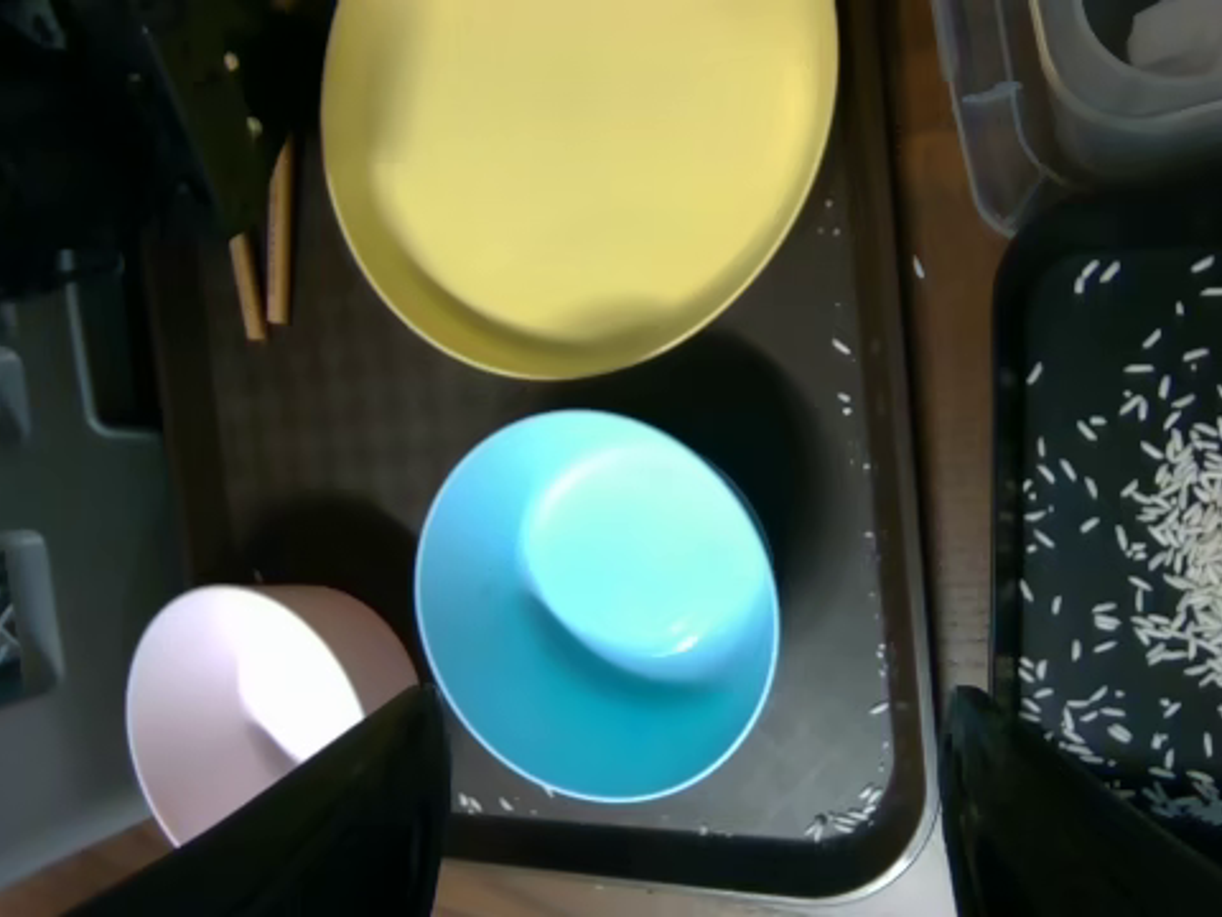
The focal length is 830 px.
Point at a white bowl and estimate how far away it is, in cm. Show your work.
Position in the image: (271, 663)
Edges: (132, 756), (355, 599)
Apparent size = √((355 - 132)² + (756 - 599)²) = 273 px
Physical size ≈ 10.6 cm
Distance = focal length × physical size / apparent size = 830 × 10.6 / 273 = 32.2 cm
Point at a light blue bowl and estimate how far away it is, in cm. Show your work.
Position in the image: (594, 569)
Edges: (596, 413), (596, 801)
Apparent size = 801 - 413 = 388 px
Physical size ≈ 12.4 cm
Distance = focal length × physical size / apparent size = 830 × 12.4 / 388 = 26.5 cm
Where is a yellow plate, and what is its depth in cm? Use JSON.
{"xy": [576, 141], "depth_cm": 27.9}
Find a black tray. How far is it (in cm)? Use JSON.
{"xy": [327, 419], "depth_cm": 33.0}
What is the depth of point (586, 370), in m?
0.275
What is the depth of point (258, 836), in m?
0.061
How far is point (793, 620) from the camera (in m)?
0.273
